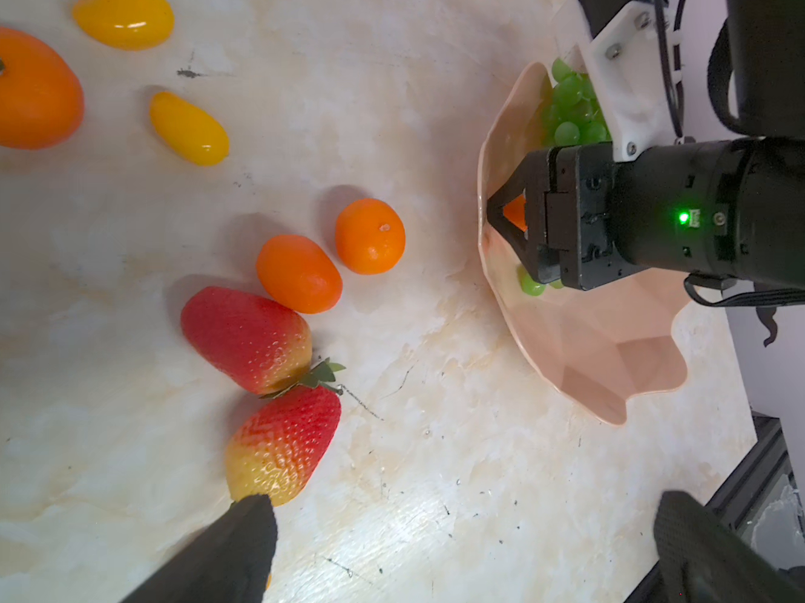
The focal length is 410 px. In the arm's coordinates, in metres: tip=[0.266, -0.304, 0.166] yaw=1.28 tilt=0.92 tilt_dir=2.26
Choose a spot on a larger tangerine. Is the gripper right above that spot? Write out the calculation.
Larger tangerine: pixel (6, 85)
Where the gripper would land: (308, 462)
Gap right in the picture ≈ -0.122 m
Gap up in the picture ≈ 0.133 m
Picture right, in the arm's axes = (cos(yaw), sin(yaw)) = (cos(1.28), sin(1.28)) = (0.287, 0.958)
Picture up, in the arm's axes = (-sin(yaw), cos(yaw)) = (-0.958, 0.287)
Move = gap right × picture right + gap up × picture up = -0.122 × (0.287, 0.958) + 0.133 × (-0.958, 0.287) = (-0.162, -0.079) m
Goal = tip + move = (0.266, -0.304) + (-0.162, -0.079) = (0.104, -0.383) m
Length of the move = √((-0.162)² + (-0.079)²) = 0.180 m
Lined up (within 0.02 m)? 0.180 ≥ 0.02, so no
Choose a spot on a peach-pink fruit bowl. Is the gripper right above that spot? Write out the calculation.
Peach-pink fruit bowl: pixel (599, 351)
Where the gripper would land: (308, 462)
Gap right in the picture ≈ 0.230 m
Gap up in the picture ≈ 0.062 m
Picture right, in the arm's axes = (cos(yaw), sin(yaw)) = (cos(1.28), sin(1.28)) = (0.287, 0.958)
Picture up, in the arm's axes = (-sin(yaw), cos(yaw)) = (-0.958, 0.287)
Move = gap right × picture right + gap up × picture up = 0.230 × (0.287, 0.958) + 0.062 × (-0.958, 0.287) = (0.007, 0.238) m
Goal = tip + move = (0.266, -0.304) + (0.007, 0.238) = (0.273, -0.066) m
Length of the move = √(0.007² + 0.238²) = 0.238 m
Lined up (within 0.02 m)? 0.238 ≥ 0.02, so no
